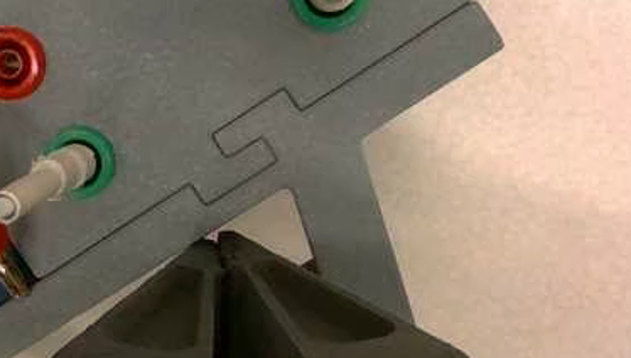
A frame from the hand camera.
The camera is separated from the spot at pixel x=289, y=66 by 13 cm.
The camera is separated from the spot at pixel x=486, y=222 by 20 cm.
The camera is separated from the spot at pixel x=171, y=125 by 13 cm.
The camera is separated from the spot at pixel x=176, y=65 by 13 cm.
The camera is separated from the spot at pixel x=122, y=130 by 13 cm.
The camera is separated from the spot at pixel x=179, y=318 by 9 cm.
